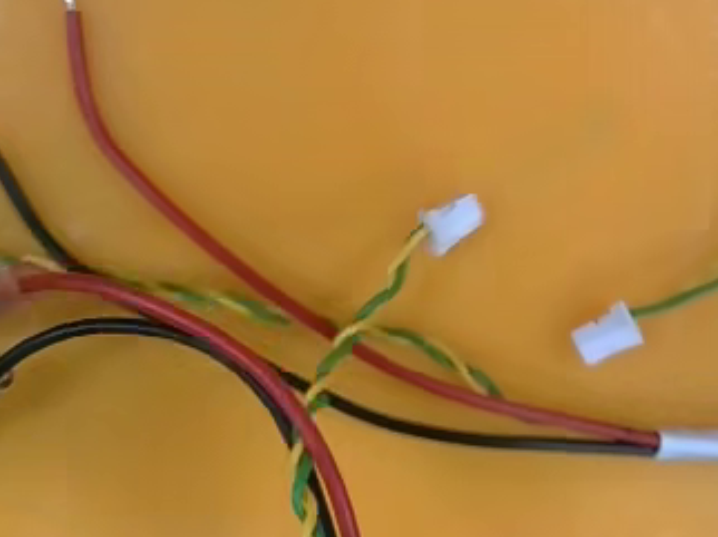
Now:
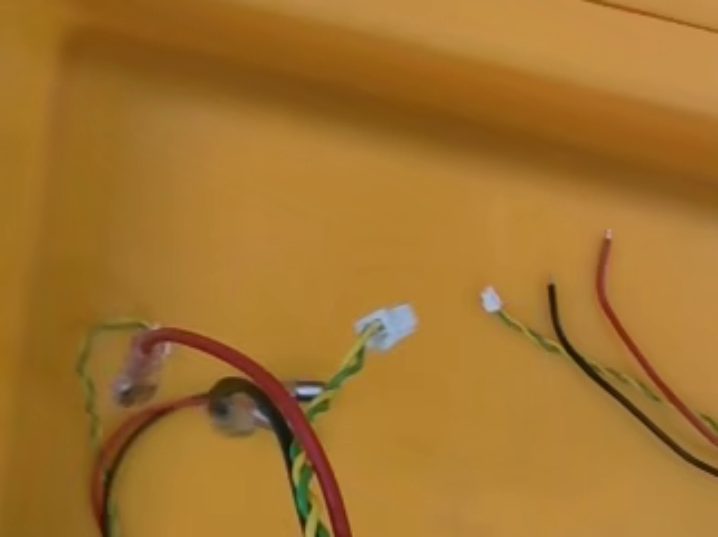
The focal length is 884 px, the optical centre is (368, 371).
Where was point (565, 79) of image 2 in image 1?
out of view
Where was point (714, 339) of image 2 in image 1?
[363, 171]
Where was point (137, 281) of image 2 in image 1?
out of view
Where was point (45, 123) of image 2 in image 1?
out of view
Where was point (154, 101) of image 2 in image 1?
out of view
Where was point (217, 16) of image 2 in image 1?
out of view
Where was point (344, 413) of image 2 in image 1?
out of view
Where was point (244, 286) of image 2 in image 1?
out of view
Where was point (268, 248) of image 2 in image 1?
out of view
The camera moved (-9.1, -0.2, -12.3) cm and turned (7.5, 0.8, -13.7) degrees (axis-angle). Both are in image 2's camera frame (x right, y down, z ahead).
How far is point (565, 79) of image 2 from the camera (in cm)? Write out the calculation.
In image 1: out of view, so can't triangulate
Estimated depth ≈ 16.5 cm
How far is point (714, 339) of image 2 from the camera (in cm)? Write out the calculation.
In image 1: (363, 171)
Lens distortion: small
With the camera's turn undone = (363, 171) rotated by (-7.5, -0.8, 13.7) degrees = (384, 292)
Shift in x = 384 − 714 = -330 px
Pixels from centre = 384 − 368 = 16 px
Depth = (focal length × move right − pixels from centre × move ahead) / shift = (884 × (-9.1) − 16 × (-12.3)) / (-330) = (-8044.4 − (-196.8)) / (-330) = -7847.6 / (-330) = 23.8 cm
